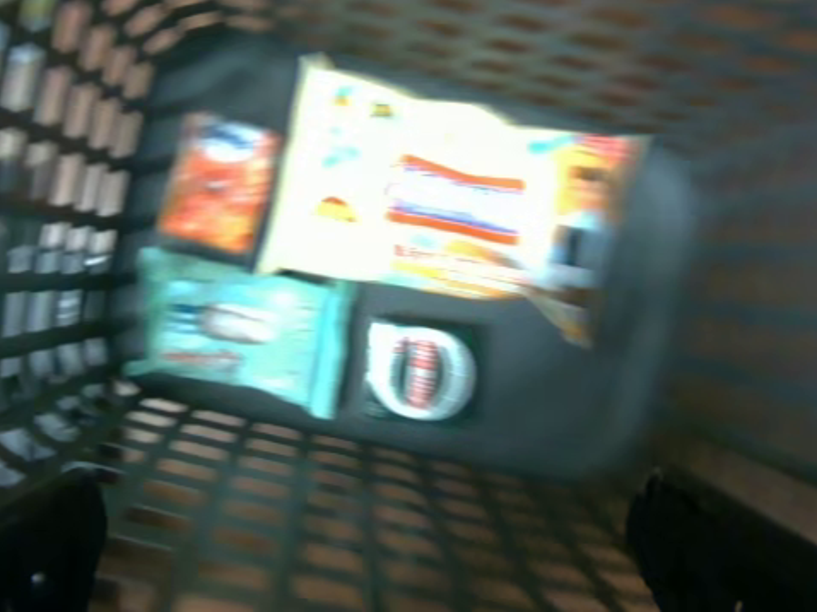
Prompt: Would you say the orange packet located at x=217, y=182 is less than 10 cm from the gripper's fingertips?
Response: No

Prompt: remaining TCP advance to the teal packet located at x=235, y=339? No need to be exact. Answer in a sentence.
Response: Measured along the approach axis, the fingertips are short of the teal packet located at x=235, y=339 by 22 cm.

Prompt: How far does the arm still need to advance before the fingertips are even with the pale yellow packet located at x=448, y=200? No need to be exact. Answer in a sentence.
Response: The remaining forward travel before the fingers are even with the pale yellow packet located at x=448, y=200 is 26 cm.

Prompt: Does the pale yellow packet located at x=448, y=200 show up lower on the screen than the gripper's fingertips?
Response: No.

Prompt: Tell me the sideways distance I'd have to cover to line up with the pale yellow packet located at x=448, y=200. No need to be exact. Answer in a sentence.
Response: The lateral move that lines the hand up with the pale yellow packet located at x=448, y=200 is 5 cm right.

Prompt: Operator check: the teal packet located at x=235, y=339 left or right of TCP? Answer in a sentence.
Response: Compared with the jaws, the teal packet located at x=235, y=339 is off to the left.

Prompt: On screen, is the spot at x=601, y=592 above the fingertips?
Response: No.

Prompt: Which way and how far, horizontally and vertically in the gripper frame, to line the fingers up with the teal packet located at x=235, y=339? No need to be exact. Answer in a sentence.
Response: To center the teal packet located at x=235, y=339 on the tool axis, the gripper moves 8 cm left and 9 cm down.

